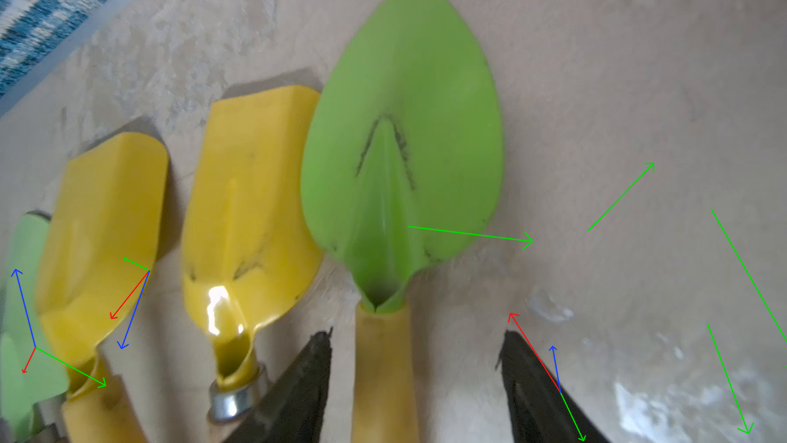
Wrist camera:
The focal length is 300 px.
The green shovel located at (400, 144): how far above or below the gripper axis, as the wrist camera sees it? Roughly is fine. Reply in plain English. Jog 6cm up.
